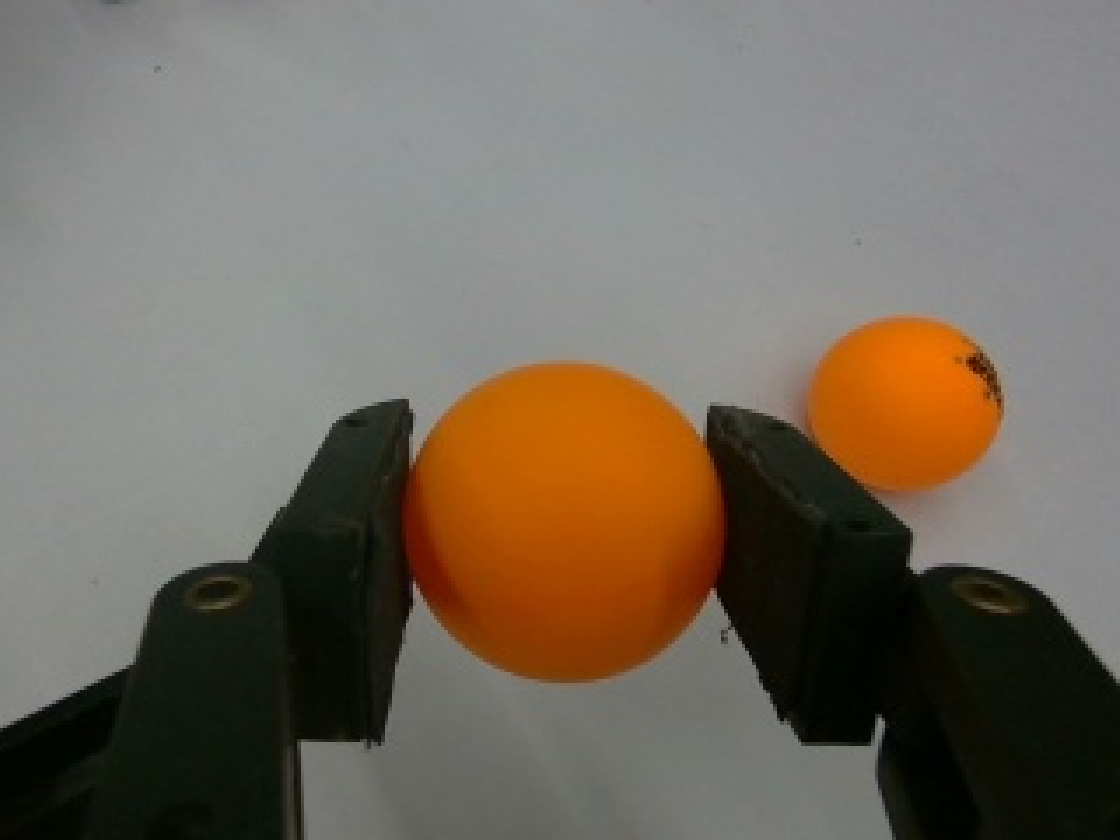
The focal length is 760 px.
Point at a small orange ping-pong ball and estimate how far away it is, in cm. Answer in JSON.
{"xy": [561, 498], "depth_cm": 7.8}
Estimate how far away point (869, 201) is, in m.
0.23
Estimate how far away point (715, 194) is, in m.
0.23
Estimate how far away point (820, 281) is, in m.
0.21
